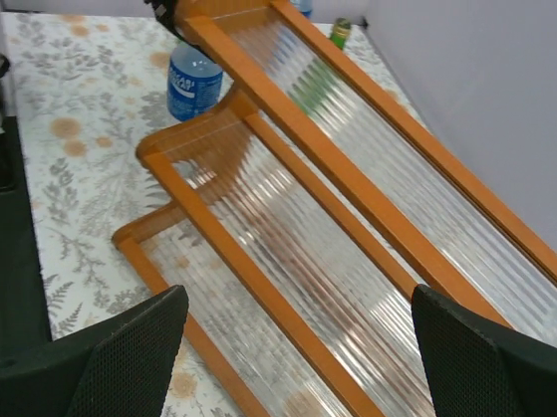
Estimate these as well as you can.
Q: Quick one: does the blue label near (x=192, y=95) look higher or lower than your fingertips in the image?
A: Higher.
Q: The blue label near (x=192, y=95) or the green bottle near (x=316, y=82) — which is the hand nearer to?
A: The green bottle.
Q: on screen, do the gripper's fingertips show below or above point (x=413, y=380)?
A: Above.
